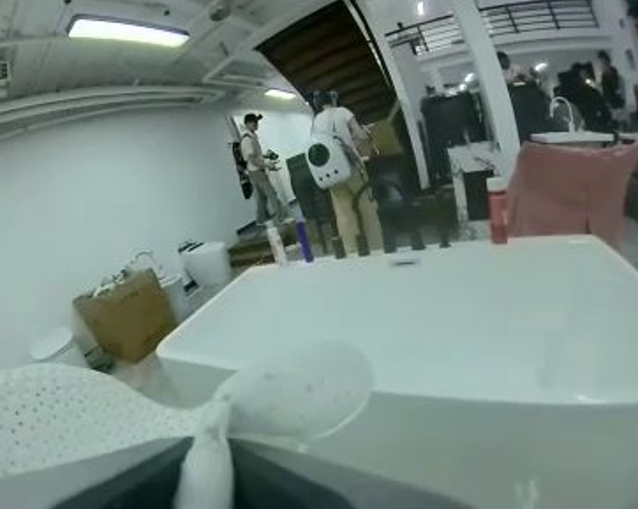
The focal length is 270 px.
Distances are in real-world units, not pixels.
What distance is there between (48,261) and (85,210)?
69.1cm

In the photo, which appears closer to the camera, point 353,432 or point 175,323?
point 353,432

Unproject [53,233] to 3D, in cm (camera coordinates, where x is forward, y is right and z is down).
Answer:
(172.0, -241.5, -34.5)

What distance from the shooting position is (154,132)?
308.1 cm

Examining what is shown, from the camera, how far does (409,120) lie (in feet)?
10.231

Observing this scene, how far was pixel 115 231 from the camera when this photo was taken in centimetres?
235.2

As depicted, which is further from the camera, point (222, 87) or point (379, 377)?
point (222, 87)

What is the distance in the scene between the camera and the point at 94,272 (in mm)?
2053

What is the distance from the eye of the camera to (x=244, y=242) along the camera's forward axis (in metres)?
3.906

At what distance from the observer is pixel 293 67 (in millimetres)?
3794

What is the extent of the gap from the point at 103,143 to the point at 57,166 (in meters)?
0.660

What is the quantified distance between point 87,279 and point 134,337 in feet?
3.280

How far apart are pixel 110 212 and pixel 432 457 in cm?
322.4

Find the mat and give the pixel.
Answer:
(41,421)

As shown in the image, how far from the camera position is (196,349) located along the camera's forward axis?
700 mm

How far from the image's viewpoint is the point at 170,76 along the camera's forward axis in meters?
3.044

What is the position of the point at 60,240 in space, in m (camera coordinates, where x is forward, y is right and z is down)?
(1.777, -2.382, -0.269)

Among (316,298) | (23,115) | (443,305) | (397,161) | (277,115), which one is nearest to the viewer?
(443,305)
